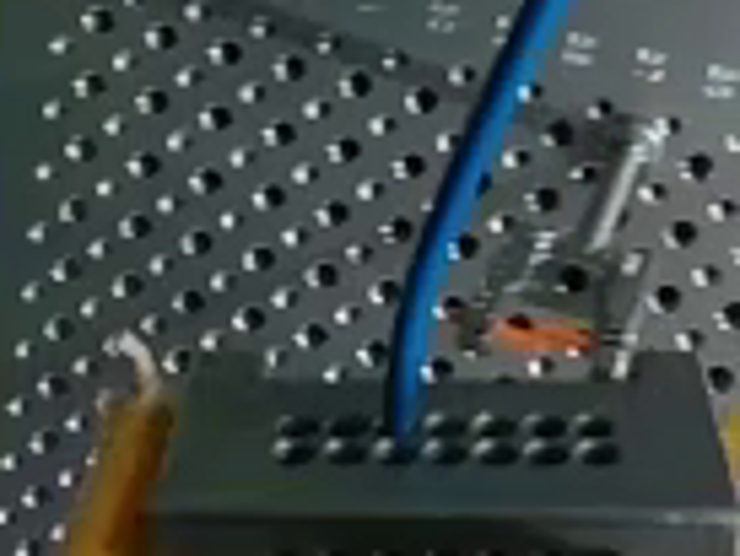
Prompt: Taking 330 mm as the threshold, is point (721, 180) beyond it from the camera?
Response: yes

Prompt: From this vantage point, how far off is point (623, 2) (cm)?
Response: 44.1 cm

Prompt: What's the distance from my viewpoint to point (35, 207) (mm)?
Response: 505 mm

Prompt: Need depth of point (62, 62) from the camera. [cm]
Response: 48.7 cm

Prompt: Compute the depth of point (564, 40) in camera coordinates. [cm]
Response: 44.9 cm

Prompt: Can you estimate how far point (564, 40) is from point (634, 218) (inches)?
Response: 2.1 in

